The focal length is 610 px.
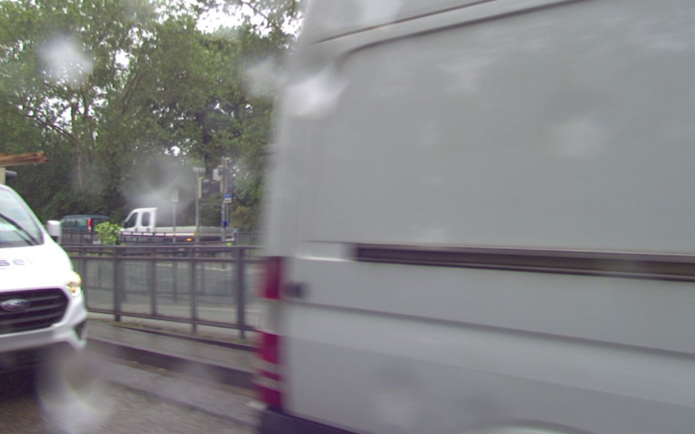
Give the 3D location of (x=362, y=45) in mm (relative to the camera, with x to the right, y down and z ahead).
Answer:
(49, -595, 2180)

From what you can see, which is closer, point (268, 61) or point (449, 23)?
point (449, 23)

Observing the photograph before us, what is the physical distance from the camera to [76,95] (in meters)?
38.6

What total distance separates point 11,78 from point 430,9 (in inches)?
1781

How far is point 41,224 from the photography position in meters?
5.73

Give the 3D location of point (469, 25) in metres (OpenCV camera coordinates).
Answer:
(0.38, -0.60, 2.02)

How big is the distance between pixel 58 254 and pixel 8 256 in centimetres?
51

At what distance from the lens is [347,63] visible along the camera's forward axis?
7.21 feet

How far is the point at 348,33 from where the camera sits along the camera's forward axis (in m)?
2.18

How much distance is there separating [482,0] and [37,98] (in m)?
49.0

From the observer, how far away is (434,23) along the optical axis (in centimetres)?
208

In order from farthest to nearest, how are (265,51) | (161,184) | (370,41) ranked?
(161,184)
(265,51)
(370,41)

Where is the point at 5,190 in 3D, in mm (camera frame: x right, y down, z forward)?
(-3521, -262, 5828)

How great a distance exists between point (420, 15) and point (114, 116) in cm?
4994

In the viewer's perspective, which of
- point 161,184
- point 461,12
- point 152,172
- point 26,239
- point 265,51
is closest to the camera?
point 461,12

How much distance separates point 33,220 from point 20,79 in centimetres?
4384

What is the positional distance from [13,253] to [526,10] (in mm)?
4549

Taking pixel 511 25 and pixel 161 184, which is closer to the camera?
pixel 511 25

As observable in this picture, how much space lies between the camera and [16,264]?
4.69m

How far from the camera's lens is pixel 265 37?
93.9 inches

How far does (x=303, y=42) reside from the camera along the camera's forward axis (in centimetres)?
239

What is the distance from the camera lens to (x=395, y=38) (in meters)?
2.12

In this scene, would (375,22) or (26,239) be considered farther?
(26,239)
